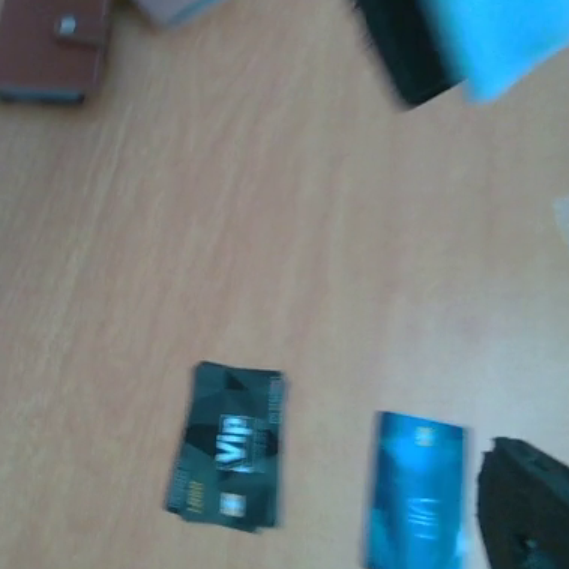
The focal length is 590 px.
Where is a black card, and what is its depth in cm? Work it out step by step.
Pixel: (224, 484)
Edges: (220, 522), (240, 369)
Size in pixels = sqrt((240 - 220)**2 + (522 - 369)**2) = 154 px
True size ~ 8.4 cm
Depth = focal length * true size / size in pixels = 590 * 8.4 / 154 = 32.2 cm
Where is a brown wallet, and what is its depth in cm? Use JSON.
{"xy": [47, 57], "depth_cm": 40.4}
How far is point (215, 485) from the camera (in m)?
0.32
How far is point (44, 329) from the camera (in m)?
0.35
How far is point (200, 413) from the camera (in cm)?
33.5
